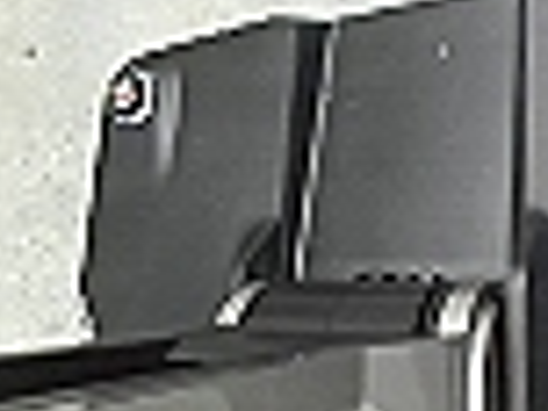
line length point (68, 364) to point (183, 241) (inches): 12.0
point (191, 255) observed depth (inches): 22.7
measured depth of point (68, 364) (inches): 11.1
